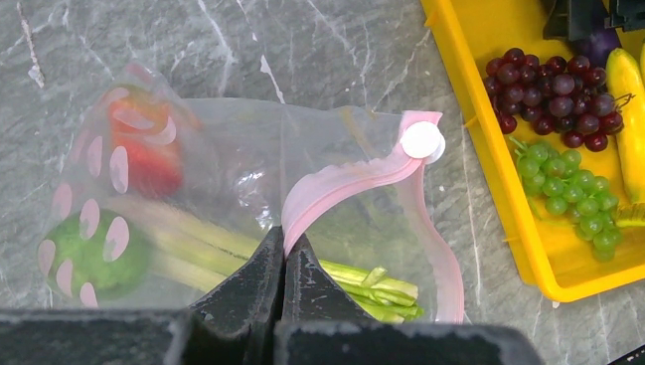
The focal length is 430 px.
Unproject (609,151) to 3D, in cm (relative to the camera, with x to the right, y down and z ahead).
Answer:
(31.4, -3.4, 47.6)

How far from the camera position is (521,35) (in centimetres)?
50.2

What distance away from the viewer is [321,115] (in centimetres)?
45.1

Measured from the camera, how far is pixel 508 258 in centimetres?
44.2

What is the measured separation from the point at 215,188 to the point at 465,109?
10.67 inches

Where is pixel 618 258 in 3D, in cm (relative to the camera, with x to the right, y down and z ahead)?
(29.1, 7.4, 42.7)

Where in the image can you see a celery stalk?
(375, 289)

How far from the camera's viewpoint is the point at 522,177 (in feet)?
1.413

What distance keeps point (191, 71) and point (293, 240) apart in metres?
0.375

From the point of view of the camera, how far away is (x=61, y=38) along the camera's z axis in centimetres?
44.5

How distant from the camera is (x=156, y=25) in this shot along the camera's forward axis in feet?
1.510

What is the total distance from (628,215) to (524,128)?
129 mm

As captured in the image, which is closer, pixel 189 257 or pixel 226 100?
pixel 189 257

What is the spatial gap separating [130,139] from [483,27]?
403 millimetres

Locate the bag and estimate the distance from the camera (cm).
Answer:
(236,176), 41.8 cm

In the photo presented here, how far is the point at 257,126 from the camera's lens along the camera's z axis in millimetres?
440

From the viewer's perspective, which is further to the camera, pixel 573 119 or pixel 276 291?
pixel 573 119

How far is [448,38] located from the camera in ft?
1.475

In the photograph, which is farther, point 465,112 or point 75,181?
point 465,112
